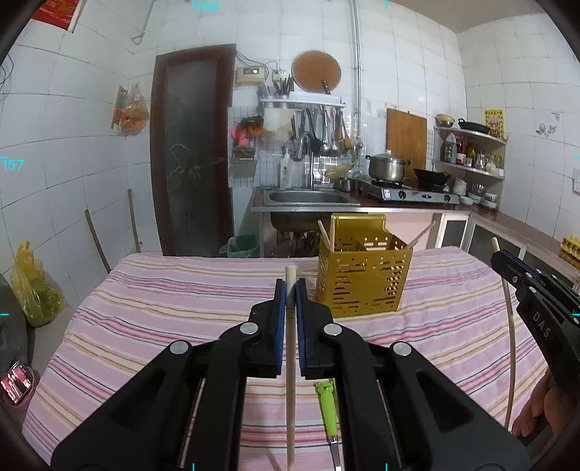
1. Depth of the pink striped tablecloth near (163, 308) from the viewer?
About 0.35 metres from the camera.
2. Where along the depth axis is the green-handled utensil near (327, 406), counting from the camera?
It's roughly 0.20 metres from the lens.
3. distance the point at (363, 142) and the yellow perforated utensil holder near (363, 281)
Straight line: 1.48 metres.
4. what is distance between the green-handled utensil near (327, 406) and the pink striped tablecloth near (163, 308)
Estimated: 0.32 metres.
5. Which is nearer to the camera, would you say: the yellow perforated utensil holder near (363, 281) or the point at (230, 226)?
The yellow perforated utensil holder near (363, 281), it seems.
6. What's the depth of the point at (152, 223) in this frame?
Roughly 1.61 metres from the viewpoint.
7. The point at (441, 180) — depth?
Maybe 1.30 metres.
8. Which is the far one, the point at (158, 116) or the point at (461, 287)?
I'd go with the point at (158, 116).
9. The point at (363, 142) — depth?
That's 1.54 metres.
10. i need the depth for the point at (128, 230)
Roughly 1.47 metres.
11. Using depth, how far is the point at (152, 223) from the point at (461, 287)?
About 1.97 metres.
